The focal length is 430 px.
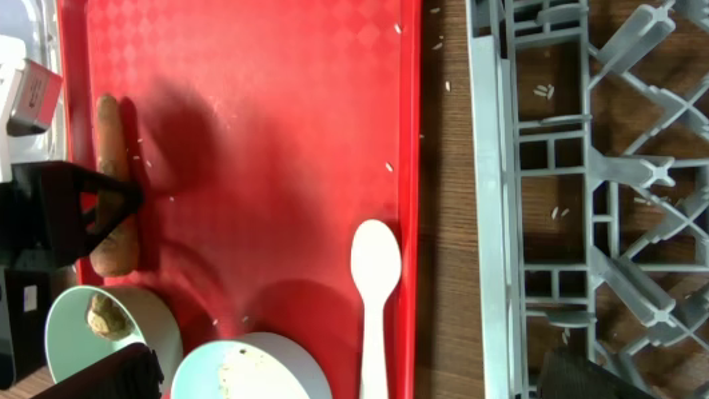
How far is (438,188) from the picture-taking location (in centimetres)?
26.8

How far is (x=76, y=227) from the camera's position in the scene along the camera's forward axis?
26.6cm

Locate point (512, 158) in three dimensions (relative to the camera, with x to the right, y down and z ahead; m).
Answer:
(0.071, -0.019, 0.198)

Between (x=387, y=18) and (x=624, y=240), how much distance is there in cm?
18.5

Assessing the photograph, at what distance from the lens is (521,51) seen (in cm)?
24.4

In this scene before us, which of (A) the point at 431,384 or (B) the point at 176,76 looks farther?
(B) the point at 176,76

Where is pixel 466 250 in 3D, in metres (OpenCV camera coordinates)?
(0.068, 0.031, 0.265)

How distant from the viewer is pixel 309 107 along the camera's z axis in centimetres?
29.2

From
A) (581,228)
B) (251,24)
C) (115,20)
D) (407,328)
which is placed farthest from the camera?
(115,20)

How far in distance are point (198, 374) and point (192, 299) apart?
0.060m

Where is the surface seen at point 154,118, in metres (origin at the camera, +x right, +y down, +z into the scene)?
(-0.158, -0.064, 0.339)

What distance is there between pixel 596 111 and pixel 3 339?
1.877 ft

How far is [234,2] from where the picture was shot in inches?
12.03

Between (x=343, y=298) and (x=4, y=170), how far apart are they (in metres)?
0.221

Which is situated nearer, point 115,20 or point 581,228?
point 581,228

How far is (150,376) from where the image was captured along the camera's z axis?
0.091 meters

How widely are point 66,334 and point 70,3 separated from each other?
0.272 metres

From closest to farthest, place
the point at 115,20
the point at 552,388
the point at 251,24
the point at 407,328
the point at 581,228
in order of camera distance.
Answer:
1. the point at 552,388
2. the point at 581,228
3. the point at 407,328
4. the point at 251,24
5. the point at 115,20

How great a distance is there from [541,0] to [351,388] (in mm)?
265

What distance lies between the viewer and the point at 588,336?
0.233 m

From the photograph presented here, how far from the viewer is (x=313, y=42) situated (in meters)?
0.287

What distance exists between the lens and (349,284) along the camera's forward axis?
0.294 meters

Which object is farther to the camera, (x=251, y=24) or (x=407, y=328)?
(x=251, y=24)
